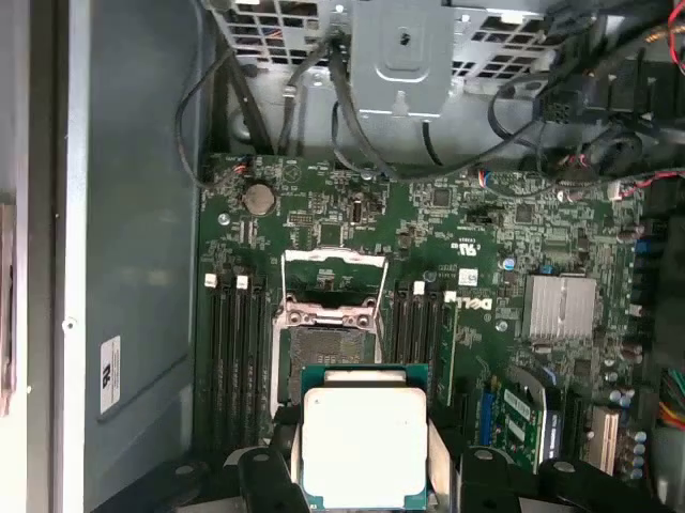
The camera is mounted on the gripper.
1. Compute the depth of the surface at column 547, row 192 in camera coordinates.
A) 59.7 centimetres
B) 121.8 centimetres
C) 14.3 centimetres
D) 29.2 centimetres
D)
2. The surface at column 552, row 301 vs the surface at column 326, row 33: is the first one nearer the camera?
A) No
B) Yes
A)
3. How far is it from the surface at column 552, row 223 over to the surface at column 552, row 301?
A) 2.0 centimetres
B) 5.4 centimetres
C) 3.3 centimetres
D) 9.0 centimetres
B)
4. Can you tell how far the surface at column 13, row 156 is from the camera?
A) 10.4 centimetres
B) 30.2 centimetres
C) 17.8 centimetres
B)
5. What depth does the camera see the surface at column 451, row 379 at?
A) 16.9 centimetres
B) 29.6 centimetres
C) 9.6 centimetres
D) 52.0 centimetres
B)
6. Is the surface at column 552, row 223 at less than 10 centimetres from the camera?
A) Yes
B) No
B)
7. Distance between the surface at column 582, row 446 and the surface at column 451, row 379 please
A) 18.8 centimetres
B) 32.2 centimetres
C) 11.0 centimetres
C)
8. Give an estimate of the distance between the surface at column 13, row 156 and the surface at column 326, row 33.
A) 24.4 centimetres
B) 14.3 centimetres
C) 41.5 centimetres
A)
